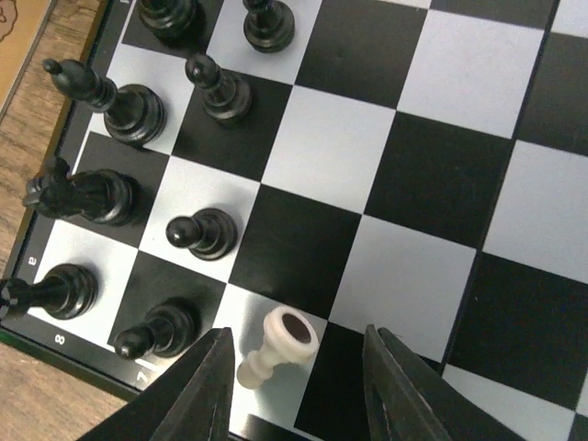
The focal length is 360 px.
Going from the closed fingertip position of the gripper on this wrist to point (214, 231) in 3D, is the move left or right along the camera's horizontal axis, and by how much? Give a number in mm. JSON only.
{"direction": "left", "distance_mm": 23}

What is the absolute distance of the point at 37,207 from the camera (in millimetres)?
87

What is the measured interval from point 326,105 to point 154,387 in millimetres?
85

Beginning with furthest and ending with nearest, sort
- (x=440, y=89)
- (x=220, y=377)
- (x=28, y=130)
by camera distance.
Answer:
(x=28, y=130) → (x=440, y=89) → (x=220, y=377)

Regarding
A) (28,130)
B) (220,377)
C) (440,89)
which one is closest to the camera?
(220,377)

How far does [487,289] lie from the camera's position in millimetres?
94

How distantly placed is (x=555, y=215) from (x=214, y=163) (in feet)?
0.316

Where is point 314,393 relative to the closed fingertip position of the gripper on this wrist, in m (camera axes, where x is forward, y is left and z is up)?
(0.005, -0.005, -0.014)

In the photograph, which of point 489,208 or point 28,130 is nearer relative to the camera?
point 489,208

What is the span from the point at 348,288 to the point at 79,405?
11.0 cm

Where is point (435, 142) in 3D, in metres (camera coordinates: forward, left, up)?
(0.100, -0.040, 0.022)

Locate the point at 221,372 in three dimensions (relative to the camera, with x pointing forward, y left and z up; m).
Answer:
(0.081, 0.016, -0.035)

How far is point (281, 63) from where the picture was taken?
11.0 centimetres

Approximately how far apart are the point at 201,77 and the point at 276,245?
0.163 ft

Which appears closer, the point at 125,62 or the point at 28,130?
the point at 125,62

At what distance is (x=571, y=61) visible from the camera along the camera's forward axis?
0.096 meters

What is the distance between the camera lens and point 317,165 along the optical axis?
4.16 inches

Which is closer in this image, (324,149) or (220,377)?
(220,377)

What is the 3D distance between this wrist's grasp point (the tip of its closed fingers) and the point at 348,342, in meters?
0.015

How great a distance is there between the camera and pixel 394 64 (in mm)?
104

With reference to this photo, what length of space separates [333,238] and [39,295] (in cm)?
8.5

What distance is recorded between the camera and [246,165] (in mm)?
110

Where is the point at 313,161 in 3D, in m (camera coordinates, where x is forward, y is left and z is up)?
(0.106, -0.006, 0.017)

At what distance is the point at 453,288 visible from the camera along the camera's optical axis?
0.096m

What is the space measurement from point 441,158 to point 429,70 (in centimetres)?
2.6

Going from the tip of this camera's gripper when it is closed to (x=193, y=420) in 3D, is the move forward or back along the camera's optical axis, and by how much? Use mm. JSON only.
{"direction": "back", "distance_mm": 33}

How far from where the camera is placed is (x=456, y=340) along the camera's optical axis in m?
0.095
